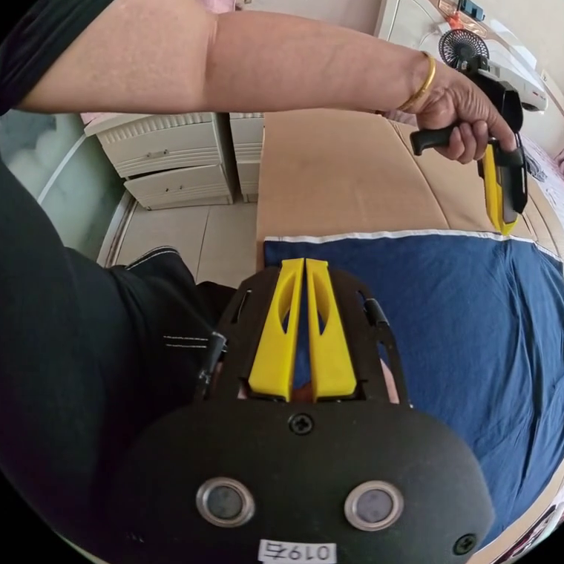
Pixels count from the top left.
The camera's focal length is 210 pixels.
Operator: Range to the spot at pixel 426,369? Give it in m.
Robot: about 0.223 metres
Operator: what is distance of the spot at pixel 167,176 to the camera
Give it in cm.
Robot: about 106.3 centimetres
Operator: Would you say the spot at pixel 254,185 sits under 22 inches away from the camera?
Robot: no
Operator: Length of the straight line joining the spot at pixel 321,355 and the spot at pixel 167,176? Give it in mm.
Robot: about 1390 millimetres
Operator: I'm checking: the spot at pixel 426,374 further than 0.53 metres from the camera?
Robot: no
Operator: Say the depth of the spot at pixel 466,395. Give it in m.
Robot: about 0.204 metres
